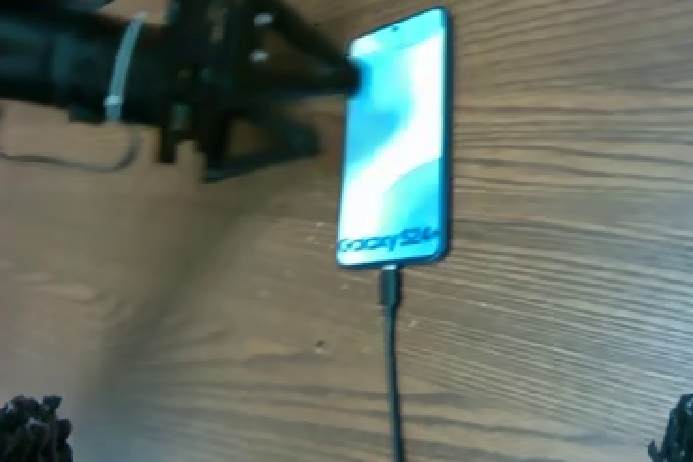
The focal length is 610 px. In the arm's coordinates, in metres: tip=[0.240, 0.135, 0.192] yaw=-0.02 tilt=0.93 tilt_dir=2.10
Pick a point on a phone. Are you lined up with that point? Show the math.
Phone: pixel (393, 230)
Going straight down, the gripper lands at: (651, 426)
Gap right in the picture ≈ -0.124 m
Gap up in the picture ≈ 0.106 m
Picture right, in the arm's axes = (cos(yaw), sin(yaw)) = (cos(-0.02), sin(-0.02)) = (1.000, -0.020)
Picture up, in the arm's axes = (-sin(yaw), cos(yaw)) = (0.020, 1.000)
Move = gap right × picture right + gap up × picture up = -0.124 × (1.000, -0.020) + 0.106 × (0.020, 1.000) = (-0.122, 0.108) m
Goal = tip + move = (0.240, 0.135) + (-0.122, 0.108) = (0.118, 0.243) m
Distance to move = √((-0.122)² + 0.108²) = 0.163 m
Lined up (within 0.02 m)? 0.163 ≥ 0.02, so no
